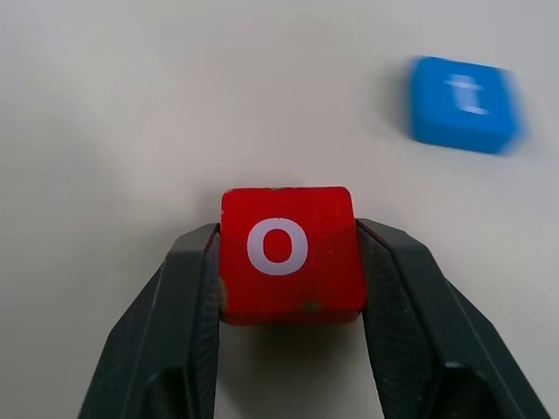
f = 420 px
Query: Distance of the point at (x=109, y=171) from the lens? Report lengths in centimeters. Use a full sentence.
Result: The distance between the lens and the point at (x=109, y=171) is 12.2 cm.
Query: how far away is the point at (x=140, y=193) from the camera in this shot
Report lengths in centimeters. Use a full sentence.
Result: Seen from the camera, the point at (x=140, y=193) lies at a depth of 11.8 cm.
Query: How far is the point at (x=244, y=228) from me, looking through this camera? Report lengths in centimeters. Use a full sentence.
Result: From the viewpoint of this photo, the point at (x=244, y=228) is 9.6 cm away.
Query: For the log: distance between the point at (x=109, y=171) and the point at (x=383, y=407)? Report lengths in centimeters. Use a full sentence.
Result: The point at (x=109, y=171) and the point at (x=383, y=407) are 9.6 cm apart.
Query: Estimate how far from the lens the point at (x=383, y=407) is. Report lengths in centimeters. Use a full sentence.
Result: The camera is separated from the point at (x=383, y=407) by 7.9 cm.
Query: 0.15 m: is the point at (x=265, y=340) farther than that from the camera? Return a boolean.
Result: false
